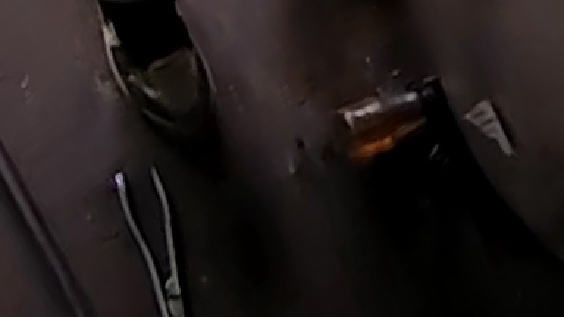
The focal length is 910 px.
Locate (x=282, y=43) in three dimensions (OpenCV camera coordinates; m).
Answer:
(0.001, -0.151, 1.190)

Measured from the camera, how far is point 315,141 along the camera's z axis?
1.166 metres

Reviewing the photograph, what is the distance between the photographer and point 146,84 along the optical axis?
1139 mm

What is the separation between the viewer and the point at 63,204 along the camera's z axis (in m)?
1.133

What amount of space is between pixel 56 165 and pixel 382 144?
1.343ft

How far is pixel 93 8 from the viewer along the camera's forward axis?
1198mm

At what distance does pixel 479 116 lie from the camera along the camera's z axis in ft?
1.571

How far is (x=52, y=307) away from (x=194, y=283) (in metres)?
0.318

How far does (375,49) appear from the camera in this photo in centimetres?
116.7

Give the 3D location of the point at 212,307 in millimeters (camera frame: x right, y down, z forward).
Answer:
(-85, 180, 1111)

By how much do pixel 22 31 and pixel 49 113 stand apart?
0.125m

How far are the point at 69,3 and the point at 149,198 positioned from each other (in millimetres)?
286

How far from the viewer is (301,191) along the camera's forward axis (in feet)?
3.766

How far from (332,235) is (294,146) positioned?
0.401 feet

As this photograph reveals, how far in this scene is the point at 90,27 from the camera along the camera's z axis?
1.193 metres

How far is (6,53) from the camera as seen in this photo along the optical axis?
1.193m

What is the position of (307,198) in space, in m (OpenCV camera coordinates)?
(0.032, 0.050, 1.150)

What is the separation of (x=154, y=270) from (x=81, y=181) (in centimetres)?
14.7
